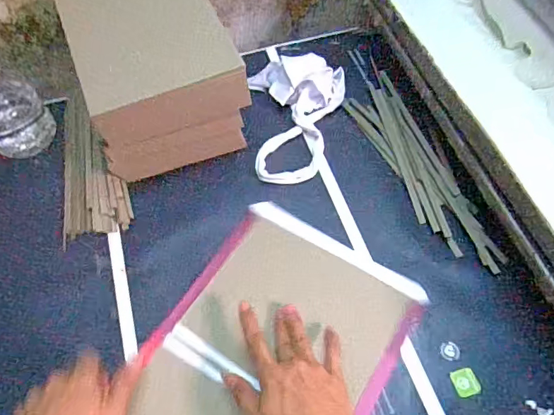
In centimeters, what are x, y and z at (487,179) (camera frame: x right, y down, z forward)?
(24.0, -3.2, 51.4)

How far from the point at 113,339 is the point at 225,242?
0.167 metres

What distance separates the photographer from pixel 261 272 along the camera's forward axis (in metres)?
0.540

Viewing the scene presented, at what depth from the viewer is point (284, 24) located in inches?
33.50

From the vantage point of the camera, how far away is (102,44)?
29.25 inches

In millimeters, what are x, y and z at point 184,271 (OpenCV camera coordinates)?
(-112, 77, 541)

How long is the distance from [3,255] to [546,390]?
24.97 inches

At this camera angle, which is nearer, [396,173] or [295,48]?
[396,173]

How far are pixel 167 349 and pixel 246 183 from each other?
0.228m

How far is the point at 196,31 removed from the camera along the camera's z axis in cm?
77.0

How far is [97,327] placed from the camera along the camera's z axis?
509 millimetres

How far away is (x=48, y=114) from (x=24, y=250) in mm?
209

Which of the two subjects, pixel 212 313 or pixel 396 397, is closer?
pixel 396 397

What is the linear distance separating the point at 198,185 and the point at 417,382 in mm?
351

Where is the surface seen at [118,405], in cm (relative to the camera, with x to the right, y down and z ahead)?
(-14.3, 17.9, 40.5)

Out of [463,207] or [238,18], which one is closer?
[463,207]

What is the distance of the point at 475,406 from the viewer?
46.5cm

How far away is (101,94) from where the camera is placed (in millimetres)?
787

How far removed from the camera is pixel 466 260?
1.751 ft

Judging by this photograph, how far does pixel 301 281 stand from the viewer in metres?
0.537

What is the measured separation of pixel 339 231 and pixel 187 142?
0.234 meters

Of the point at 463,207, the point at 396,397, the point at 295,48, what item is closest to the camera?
the point at 396,397

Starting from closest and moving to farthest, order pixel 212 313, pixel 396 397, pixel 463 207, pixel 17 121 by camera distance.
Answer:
pixel 396 397 < pixel 212 313 < pixel 463 207 < pixel 17 121
